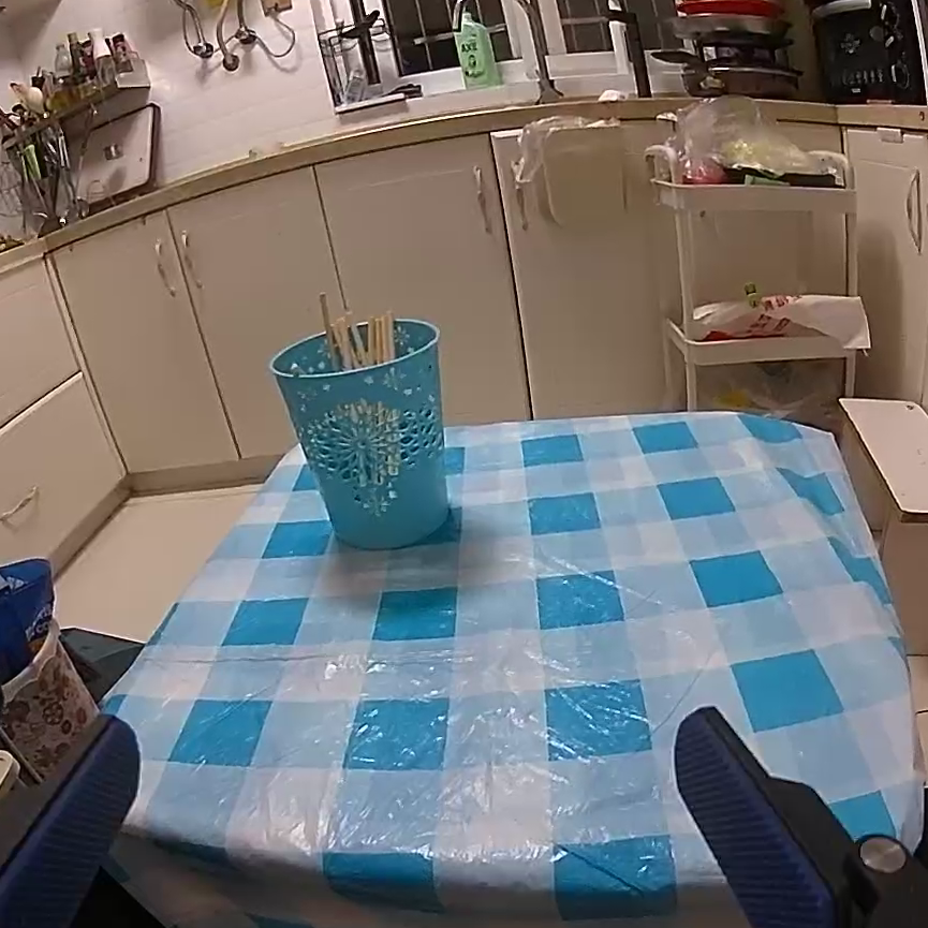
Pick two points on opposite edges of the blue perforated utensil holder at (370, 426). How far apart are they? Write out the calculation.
Real span ~ 10.9 cm
Edge pixels: (303, 450), (443, 427)
Span in pixels = sqrt((443 - 303)**2 + (450 - 427)**2) = 142 px
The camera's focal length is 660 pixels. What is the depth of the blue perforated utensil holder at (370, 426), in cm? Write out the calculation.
Depth = focal length * real span / span in pixels = 660 * 10.9 / 142 = 50.7 cm
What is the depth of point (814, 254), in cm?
111.5
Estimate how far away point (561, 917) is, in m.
0.277
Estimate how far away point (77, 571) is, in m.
1.499
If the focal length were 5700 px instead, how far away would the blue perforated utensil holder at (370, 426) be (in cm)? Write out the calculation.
Depth = focal length * real span / span in pixels = 5700 * 10.9 / 142 = 437.5 cm
